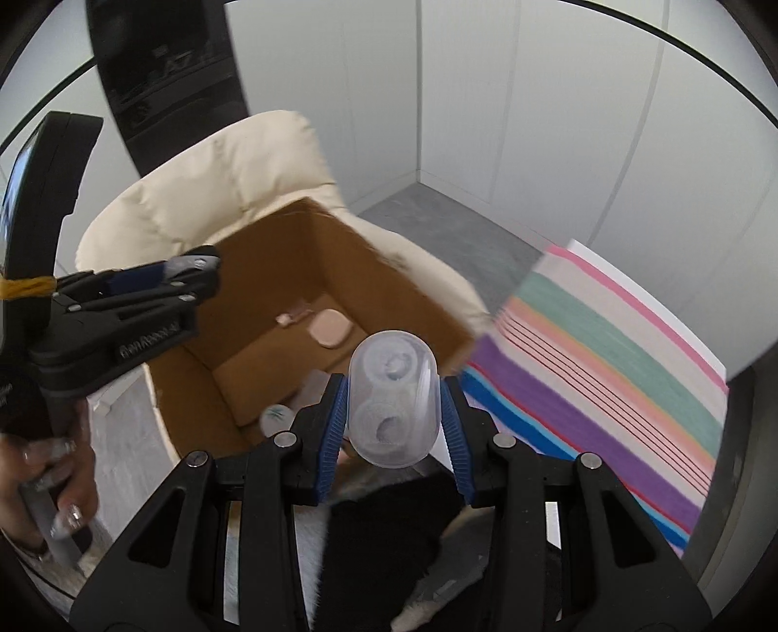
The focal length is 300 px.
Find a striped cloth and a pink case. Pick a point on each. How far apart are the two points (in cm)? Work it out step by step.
Striped cloth: at (608, 360), depth ~ 40.7 cm
Pink case: at (332, 327), depth ~ 48.7 cm
Gap across the image ~ 47.1 cm
Depth gap = 48.7 - 40.7 = 8.0 cm
Distance = sqrt(gap across the image**2 + depth gap**2) = sqrt(47.1**2 + 8.0**2) = 47.8 cm
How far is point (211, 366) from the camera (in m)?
0.456
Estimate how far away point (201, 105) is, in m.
0.578
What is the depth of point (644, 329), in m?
0.433
